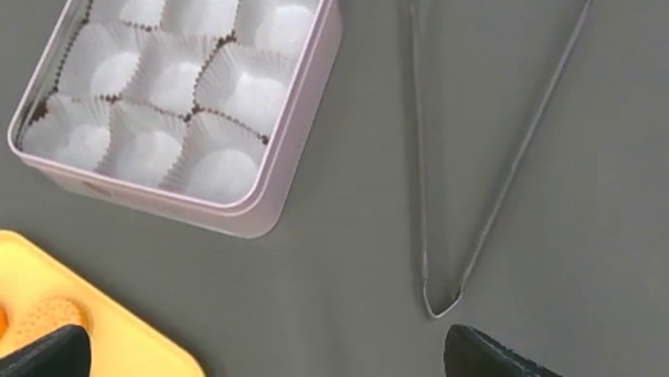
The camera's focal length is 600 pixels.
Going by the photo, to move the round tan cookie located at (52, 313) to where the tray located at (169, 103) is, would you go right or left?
Right.
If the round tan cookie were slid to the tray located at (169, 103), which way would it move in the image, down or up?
Up.
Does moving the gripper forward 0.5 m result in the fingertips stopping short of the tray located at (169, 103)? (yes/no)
No.
